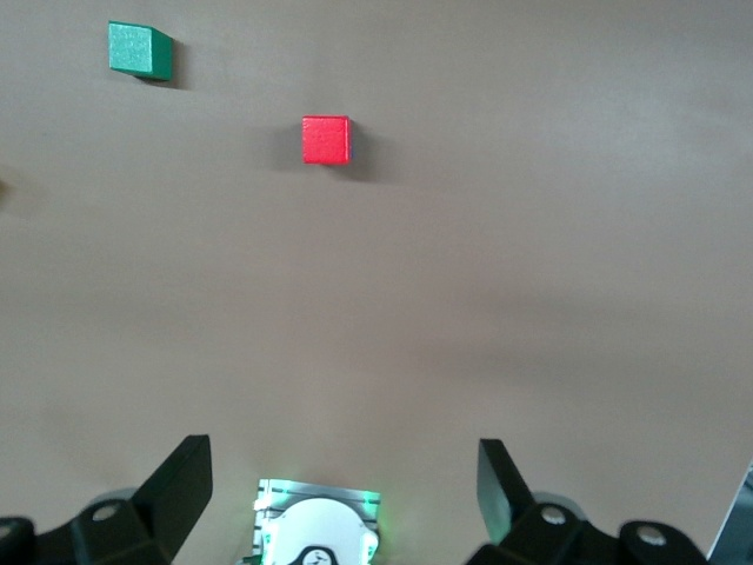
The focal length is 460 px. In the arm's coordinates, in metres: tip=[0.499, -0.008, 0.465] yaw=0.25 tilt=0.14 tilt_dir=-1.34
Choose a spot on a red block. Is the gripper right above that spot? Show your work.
Red block: pixel (325, 132)
Spot straight below the gripper: (368, 242)
Offset right in the image ≈ -0.045 m
Offset up in the image ≈ 0.138 m
Image right, in the arm's axes = (cos(yaw), sin(yaw)) = (cos(0.25), sin(0.25)) = (0.969, 0.247)
Image up, in the arm's axes = (-sin(yaw), cos(yaw)) = (-0.247, 0.969)
Move = offset right × image right + offset up × image up = -0.045 × (0.969, 0.247) + 0.138 × (-0.247, 0.969) = (-0.078, 0.123) m
New position = tip + move = (0.499, -0.008) + (-0.078, 0.123) = (0.421, 0.115) m
Length of the move = √((-0.078)² + 0.123²) = 0.146 m
Lined up (within 0.02 m)? 0.146 ≥ 0.02, so no
